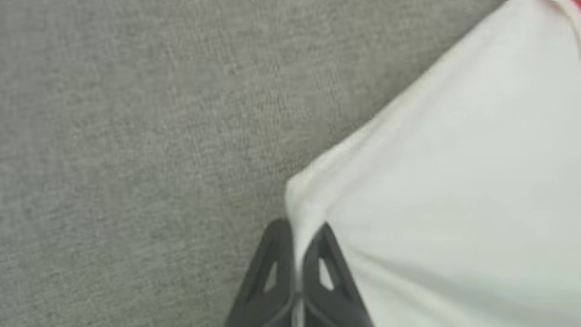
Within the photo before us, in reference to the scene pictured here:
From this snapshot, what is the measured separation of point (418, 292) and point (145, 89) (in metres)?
0.098

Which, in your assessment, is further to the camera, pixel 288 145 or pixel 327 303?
pixel 288 145

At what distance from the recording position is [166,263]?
0.124 meters

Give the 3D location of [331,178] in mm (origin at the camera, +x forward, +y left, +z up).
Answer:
(123, -11, -4)

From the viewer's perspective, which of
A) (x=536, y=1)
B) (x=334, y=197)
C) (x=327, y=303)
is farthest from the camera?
(x=536, y=1)

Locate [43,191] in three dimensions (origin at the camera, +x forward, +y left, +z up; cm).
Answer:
(12.7, 7.0, -0.8)

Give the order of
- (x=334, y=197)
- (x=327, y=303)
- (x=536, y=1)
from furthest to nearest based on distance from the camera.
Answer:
(x=536, y=1) > (x=334, y=197) > (x=327, y=303)

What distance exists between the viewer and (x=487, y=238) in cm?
12.8

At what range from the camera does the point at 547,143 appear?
13.8 cm

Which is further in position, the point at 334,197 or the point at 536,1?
the point at 536,1

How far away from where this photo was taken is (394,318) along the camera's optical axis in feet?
0.398

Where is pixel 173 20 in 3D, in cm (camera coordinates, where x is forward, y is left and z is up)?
(14.2, 3.6, 4.4)

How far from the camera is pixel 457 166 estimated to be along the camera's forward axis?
0.434ft

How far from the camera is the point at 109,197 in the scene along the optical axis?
12.8 cm

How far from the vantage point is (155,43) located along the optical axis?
5.50 inches

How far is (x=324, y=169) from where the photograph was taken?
12.5 centimetres

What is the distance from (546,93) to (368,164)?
0.062 metres

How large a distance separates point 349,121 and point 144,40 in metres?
0.067

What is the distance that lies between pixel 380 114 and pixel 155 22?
7.3 cm

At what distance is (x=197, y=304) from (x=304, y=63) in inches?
3.05

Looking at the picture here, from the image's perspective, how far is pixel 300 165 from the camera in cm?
13.4

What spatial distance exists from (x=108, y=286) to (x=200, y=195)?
0.036 meters
